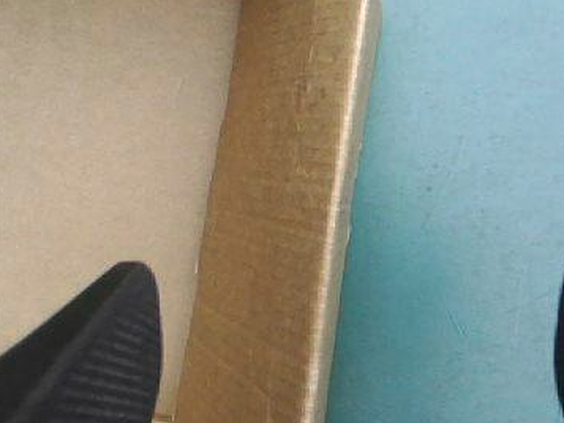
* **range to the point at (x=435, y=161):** 31 centimetres.
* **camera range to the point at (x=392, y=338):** 32 centimetres.
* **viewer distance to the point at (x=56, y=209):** 33 centimetres.
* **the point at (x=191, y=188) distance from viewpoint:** 32 centimetres.
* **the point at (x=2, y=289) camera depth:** 33 centimetres.
